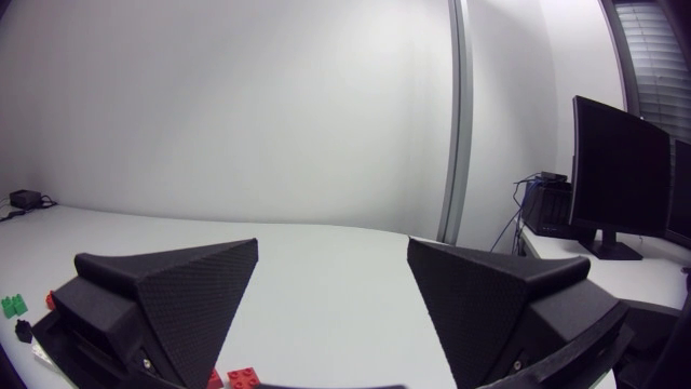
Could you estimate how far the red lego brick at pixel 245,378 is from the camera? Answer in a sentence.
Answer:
The red lego brick at pixel 245,378 appears at a camera distance of 0.183 m.
